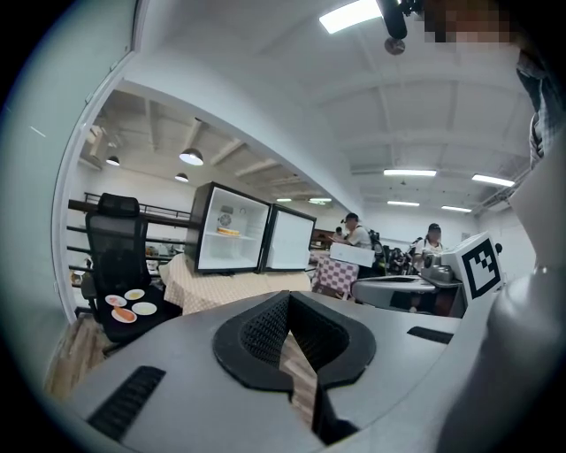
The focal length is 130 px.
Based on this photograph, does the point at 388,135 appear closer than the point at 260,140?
No

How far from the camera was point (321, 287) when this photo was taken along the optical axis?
6.251 feet

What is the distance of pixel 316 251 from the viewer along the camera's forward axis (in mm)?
2138

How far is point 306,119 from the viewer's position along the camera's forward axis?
7.337 feet

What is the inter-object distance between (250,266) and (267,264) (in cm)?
11.1

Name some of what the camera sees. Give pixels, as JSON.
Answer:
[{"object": "fridge", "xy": [232, 240]}]

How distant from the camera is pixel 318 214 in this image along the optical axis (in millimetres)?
5857

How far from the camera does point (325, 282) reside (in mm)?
1876

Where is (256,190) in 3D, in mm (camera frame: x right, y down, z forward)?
(-1322, -1605, 6036)

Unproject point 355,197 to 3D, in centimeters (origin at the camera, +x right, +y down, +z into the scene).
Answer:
(263.7, -103.5, 466.9)

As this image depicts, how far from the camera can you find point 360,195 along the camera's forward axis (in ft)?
16.969

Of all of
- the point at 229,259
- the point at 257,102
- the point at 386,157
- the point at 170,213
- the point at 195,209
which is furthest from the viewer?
the point at 170,213

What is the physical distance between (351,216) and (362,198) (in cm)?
426.7

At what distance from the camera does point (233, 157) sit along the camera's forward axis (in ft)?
14.052

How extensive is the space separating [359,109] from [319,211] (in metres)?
4.244

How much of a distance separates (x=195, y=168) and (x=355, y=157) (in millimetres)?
5523

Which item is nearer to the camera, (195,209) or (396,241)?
(195,209)

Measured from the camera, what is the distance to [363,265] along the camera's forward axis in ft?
5.650
